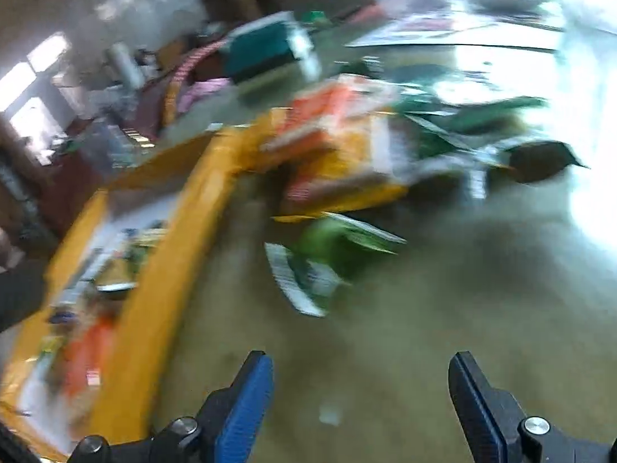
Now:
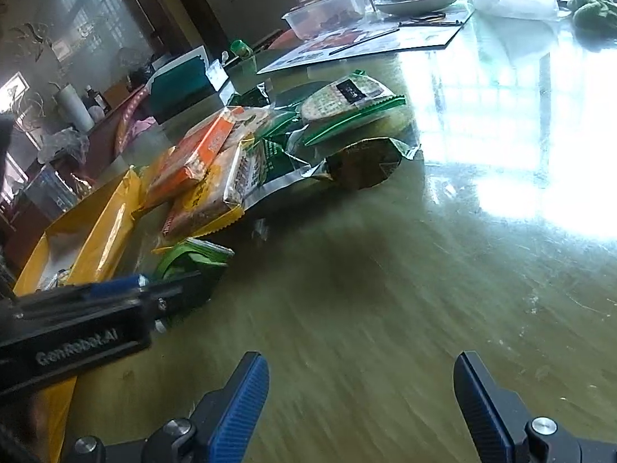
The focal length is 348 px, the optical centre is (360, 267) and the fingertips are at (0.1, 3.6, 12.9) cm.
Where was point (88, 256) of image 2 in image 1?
[189, 216]
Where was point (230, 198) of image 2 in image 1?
[388, 172]
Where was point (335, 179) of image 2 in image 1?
[514, 171]
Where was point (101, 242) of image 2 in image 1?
[198, 204]
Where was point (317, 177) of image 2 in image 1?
[492, 165]
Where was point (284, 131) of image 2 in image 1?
[423, 110]
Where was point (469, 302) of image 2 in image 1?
out of view
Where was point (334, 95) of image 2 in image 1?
[469, 82]
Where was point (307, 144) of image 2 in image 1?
[457, 128]
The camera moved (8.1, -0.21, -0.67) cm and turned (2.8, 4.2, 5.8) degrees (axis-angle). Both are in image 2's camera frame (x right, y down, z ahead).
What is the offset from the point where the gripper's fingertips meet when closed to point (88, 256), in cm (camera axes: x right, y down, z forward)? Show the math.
Match in image 1: (189, 216)
Lens distortion: too large to triangulate
Depth ~ 22.5 cm
Right of the camera ~ -22.7 cm
Down from the camera ~ -0.9 cm
Offset = (right, down, depth) - fingertips = (-22.7, -0.9, 22.5) - (0.1, 3.6, 12.9) = (-22.8, -4.5, 9.6) cm
Between the fingers? no
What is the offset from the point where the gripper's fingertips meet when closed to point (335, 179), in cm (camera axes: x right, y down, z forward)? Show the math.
Match in image 1: (514, 171)
Lens distortion: too large to triangulate
Depth ~ 19.4 cm
Right of the camera = (x - centre x) * depth / focal length = (335 - 360) * 19.4 / 348 = -1.4 cm
Down from the camera = (y - centre y) * depth / focal length = (179 - 267) * 19.4 / 348 = -4.9 cm
Offset = (right, down, depth) - fingertips = (-1.4, -4.9, 19.4) - (0.1, 3.6, 12.9) = (-1.5, -8.5, 6.5) cm
Between the fingers? no
